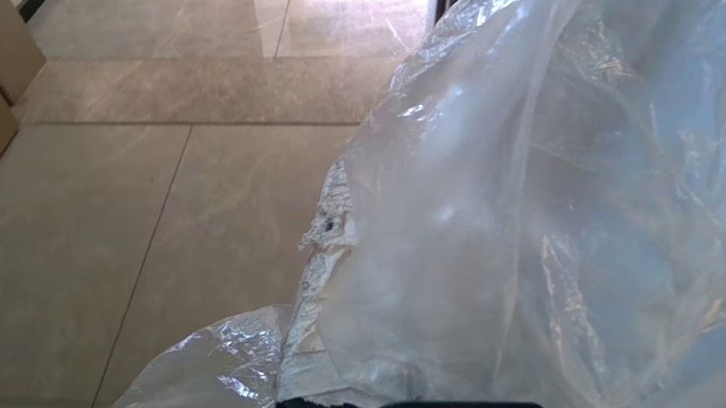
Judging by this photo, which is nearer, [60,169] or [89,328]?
[89,328]

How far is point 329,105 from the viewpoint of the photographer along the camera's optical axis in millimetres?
1156

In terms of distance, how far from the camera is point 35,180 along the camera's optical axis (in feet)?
3.34

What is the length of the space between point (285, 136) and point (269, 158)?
0.232ft

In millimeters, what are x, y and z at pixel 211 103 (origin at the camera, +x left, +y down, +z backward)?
(358, -238, -1169)

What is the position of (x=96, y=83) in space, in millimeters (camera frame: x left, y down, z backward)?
(669, -301, -1222)

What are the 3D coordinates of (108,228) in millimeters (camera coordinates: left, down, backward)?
(487, 47, -941)

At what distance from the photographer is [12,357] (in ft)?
2.56

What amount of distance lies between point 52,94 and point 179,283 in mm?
688

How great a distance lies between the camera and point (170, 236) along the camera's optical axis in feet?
3.04

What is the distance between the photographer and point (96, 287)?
86.0cm

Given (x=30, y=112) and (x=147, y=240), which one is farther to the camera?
(x=30, y=112)

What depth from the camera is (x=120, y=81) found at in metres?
1.23

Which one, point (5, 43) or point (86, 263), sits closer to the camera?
point (86, 263)

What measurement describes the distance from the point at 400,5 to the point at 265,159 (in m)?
0.67

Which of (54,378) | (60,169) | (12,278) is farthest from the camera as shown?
(60,169)

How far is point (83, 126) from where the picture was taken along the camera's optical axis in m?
1.12

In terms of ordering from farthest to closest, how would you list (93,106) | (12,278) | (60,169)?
(93,106)
(60,169)
(12,278)

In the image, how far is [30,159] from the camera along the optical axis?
1.06 meters

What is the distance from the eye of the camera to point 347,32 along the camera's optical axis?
1.35 m

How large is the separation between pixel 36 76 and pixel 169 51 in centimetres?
34.0

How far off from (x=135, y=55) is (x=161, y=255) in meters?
0.67

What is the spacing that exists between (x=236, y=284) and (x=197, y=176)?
0.28 meters
